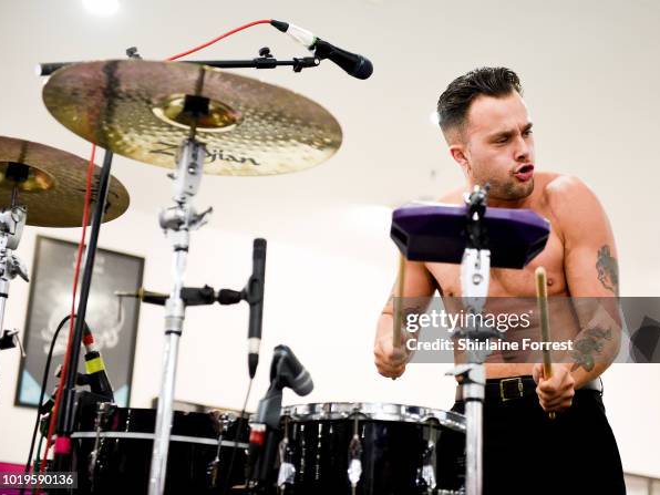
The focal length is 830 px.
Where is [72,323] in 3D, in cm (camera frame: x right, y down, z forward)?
(-62, 18, 200)

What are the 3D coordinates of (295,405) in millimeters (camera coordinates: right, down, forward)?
(-95, 432, 2256)

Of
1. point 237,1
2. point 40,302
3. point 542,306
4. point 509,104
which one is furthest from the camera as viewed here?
point 40,302

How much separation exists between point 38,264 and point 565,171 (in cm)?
424

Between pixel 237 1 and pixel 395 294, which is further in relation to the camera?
pixel 237 1

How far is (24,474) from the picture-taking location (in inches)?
84.0

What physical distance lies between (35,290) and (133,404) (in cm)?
122

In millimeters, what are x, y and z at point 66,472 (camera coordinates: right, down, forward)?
(-662, 566, 2084)

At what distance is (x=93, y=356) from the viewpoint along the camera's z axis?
97.1 inches

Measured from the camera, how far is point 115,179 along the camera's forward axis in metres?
2.62

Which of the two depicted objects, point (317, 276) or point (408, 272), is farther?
point (317, 276)

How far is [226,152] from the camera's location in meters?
2.19

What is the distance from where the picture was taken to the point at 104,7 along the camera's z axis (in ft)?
15.5

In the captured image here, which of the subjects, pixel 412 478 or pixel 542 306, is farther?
pixel 412 478

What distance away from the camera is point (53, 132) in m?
6.23

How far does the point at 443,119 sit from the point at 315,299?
5534 millimetres

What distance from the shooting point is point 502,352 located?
8.24 ft

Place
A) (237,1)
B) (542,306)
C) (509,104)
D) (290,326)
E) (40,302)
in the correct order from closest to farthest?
(542,306) < (509,104) < (237,1) < (40,302) < (290,326)

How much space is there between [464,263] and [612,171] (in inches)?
201

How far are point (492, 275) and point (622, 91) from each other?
3.14 meters

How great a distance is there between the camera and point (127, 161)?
660 cm

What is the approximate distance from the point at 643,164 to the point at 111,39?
12.9 feet

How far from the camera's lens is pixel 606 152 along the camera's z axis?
19.9 feet
